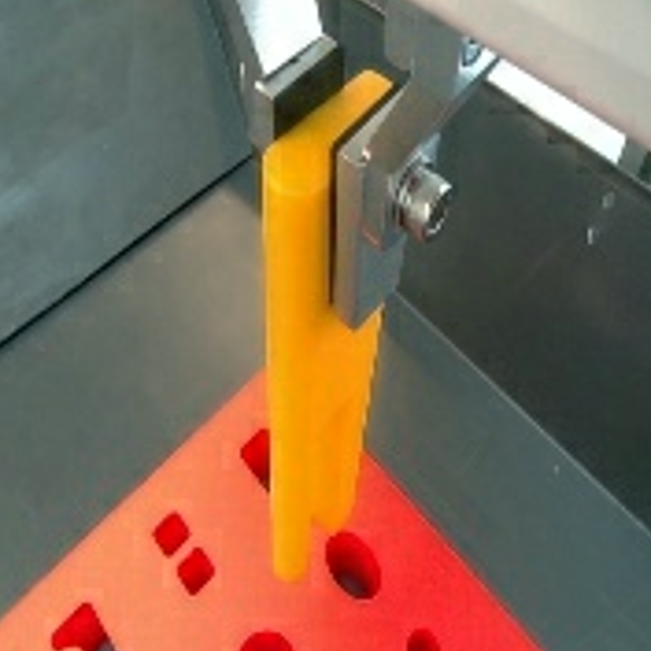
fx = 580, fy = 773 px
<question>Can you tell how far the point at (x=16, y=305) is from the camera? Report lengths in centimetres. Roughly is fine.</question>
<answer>about 48 cm</answer>
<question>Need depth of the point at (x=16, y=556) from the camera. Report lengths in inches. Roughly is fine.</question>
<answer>about 15 in</answer>
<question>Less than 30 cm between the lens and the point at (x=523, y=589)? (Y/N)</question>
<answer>N</answer>
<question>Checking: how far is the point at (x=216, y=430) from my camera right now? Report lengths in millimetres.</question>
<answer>about 381 mm</answer>
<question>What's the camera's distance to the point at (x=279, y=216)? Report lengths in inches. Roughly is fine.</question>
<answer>about 5 in</answer>
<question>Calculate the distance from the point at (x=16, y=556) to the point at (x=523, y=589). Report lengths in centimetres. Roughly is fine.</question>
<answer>about 35 cm</answer>
